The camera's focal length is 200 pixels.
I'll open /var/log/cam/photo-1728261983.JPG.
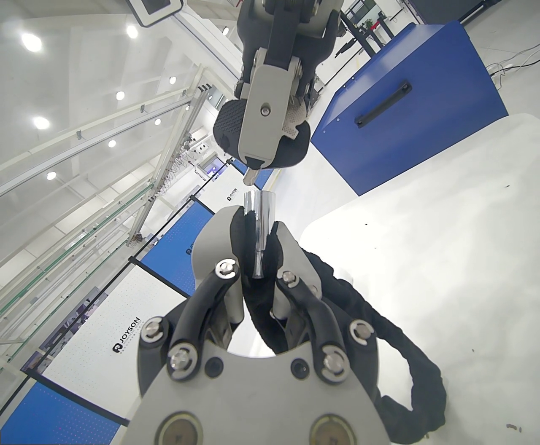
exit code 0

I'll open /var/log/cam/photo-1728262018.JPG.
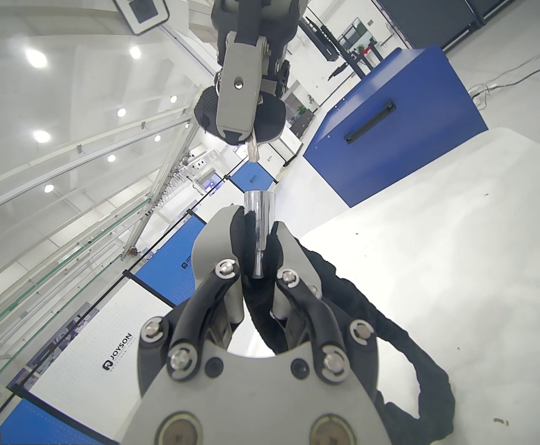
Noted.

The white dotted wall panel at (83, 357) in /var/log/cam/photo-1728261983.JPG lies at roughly 2.04 m from the camera.
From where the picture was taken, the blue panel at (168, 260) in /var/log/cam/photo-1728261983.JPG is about 2.94 m away.
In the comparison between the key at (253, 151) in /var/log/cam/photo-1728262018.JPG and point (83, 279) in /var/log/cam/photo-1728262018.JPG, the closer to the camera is the key at (253, 151) in /var/log/cam/photo-1728262018.JPG.
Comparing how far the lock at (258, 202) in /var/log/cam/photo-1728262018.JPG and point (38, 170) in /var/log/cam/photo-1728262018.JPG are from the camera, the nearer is the lock at (258, 202) in /var/log/cam/photo-1728262018.JPG.
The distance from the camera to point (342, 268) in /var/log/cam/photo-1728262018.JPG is 0.47 m.
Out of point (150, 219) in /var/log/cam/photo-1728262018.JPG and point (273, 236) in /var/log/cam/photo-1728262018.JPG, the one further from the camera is point (150, 219) in /var/log/cam/photo-1728262018.JPG.
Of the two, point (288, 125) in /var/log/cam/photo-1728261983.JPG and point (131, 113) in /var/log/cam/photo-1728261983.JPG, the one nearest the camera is point (288, 125) in /var/log/cam/photo-1728261983.JPG.
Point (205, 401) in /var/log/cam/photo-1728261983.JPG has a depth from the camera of 0.05 m.
